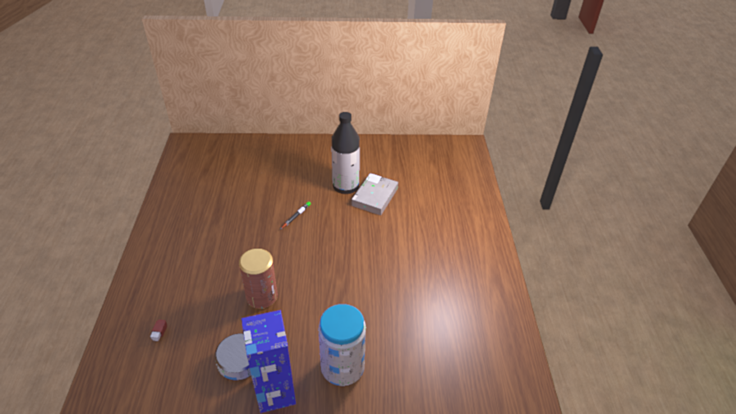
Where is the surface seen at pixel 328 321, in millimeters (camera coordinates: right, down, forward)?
(-68, 199, 973)

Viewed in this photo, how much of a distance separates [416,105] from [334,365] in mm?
864

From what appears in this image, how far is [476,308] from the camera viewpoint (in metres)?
1.186

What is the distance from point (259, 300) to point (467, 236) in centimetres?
51.4

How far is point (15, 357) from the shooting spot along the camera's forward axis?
1.946 m

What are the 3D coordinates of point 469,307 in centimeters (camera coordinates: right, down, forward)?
(21.5, 21.4, 118.7)

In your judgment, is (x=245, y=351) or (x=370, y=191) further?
(x=370, y=191)

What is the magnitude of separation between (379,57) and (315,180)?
37.5 centimetres

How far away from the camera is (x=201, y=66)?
151.3 cm

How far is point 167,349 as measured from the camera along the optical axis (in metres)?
1.099

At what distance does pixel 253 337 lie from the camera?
0.897 metres

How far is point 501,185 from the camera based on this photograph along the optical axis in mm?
2656

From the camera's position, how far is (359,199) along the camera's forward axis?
138.7 centimetres

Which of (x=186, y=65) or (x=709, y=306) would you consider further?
(x=709, y=306)

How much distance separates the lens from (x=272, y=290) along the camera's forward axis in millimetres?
1151

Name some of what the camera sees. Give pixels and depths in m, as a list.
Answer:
- plug (158, 329): 1.109 m
- bottle (345, 156): 1.347 m
- can (232, 357): 1.050 m

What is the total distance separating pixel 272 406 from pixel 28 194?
2099 mm

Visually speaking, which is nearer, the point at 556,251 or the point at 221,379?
the point at 221,379
